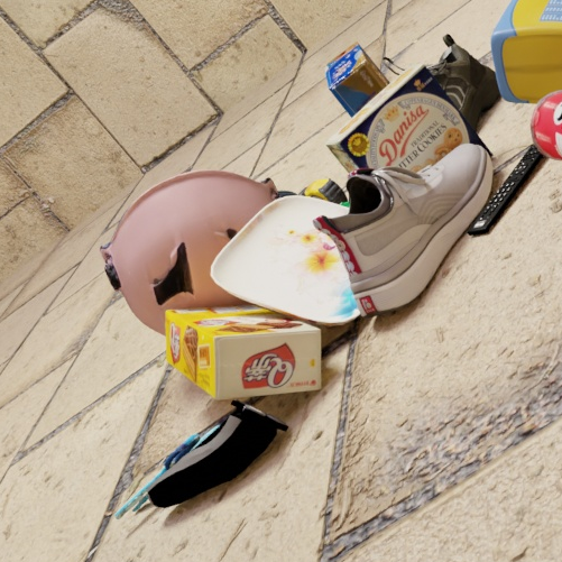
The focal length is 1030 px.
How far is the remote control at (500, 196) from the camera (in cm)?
109.3
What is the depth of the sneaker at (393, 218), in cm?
109.6
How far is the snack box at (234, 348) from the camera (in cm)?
108.3
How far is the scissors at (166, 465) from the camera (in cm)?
102.4
